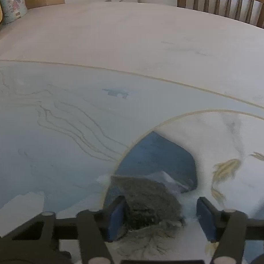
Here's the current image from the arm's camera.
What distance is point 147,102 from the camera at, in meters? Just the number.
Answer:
0.241
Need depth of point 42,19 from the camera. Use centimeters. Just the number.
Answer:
49.0
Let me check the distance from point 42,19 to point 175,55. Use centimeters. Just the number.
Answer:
41.4
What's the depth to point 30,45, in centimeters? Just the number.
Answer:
38.5
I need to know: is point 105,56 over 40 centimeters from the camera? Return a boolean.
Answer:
false
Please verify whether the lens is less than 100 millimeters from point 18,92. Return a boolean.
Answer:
false
